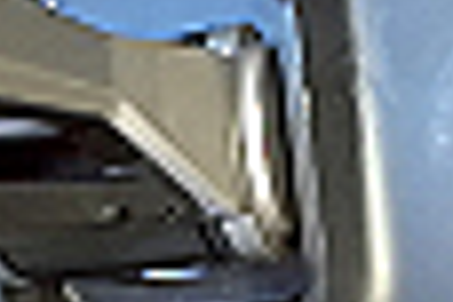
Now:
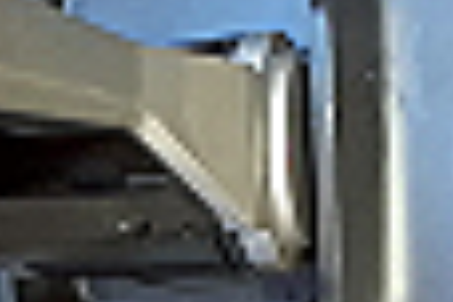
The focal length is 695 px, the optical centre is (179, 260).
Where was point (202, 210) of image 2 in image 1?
[181, 195]
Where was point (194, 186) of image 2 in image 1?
[170, 171]
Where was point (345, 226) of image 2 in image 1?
[326, 209]
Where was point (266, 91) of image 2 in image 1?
[237, 81]
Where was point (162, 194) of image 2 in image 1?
[140, 184]
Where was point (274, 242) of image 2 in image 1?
[257, 228]
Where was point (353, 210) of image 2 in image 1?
[333, 195]
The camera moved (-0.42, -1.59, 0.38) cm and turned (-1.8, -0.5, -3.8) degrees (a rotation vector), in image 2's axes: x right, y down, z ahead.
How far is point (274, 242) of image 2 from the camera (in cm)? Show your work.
Same point in image 1: (257, 228)
Lens distortion: small
With the camera's turn undone = (257, 228) rotated by (1.8, 0.5, 3.8) degrees = (266, 212)
Disparity in y = 212 - 242 = -30 px
Pixels from centre = 212 - 260 = -48 px
Depth = (focal length · move down - pixels from centre · move ahead) / disparity = (695 · (-1.59) - (-48) · 0.38) / (-30) = (-1105.05 - (-18.24)) / (-30) = -1086.81 / (-30) = 36.2 cm
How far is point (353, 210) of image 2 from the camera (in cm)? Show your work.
Same point in image 1: (333, 195)
Lens distortion: small
With the camera's turn undone = (333, 195) rotated by (1.8, 0.5, 3.8) degrees = (345, 183)
Disparity in y = 183 - 210 = -27 px
Pixels from centre = 183 - 260 = -77 px
Depth = (focal length · move down - pixels from centre · move ahead) / disparity = (695 · (-1.59) - (-77) · 0.38) / (-27) = (-1105.05 - (-29.26)) / (-27) = -1075.79 / (-27) = 39.8 cm
